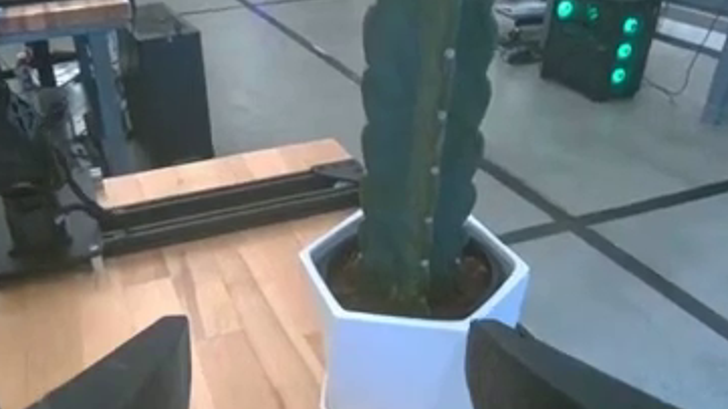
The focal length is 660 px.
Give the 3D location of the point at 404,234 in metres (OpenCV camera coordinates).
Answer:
(0.022, 0.018, 0.383)

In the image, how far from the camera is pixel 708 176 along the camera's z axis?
9.100 feet

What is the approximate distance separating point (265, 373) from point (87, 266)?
247 mm

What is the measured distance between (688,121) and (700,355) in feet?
5.684

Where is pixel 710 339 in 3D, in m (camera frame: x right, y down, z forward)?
(0.930, 0.371, 1.898)

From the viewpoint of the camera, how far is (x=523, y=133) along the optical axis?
3126mm

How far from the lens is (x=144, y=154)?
2641mm

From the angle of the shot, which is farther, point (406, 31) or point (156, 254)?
point (156, 254)

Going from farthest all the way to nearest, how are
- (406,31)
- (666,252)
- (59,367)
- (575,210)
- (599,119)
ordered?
(599,119) > (575,210) > (666,252) > (59,367) > (406,31)

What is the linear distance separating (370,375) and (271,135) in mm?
2682

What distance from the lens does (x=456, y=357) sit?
1.252 ft

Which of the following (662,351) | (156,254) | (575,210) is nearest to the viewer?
(156,254)

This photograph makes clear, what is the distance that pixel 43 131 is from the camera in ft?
1.913

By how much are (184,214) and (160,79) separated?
6.436ft

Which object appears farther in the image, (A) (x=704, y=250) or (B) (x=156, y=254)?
(A) (x=704, y=250)

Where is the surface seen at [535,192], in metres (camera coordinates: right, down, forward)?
(0.642, -0.041, 2.634)

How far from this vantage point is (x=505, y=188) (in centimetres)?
266.5

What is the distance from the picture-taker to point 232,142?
2961 millimetres

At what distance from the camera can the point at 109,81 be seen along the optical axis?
197.2 centimetres

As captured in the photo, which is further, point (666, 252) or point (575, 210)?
point (575, 210)

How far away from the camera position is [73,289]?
23.85 inches

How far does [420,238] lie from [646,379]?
157.7cm

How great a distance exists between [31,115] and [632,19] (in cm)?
322.7
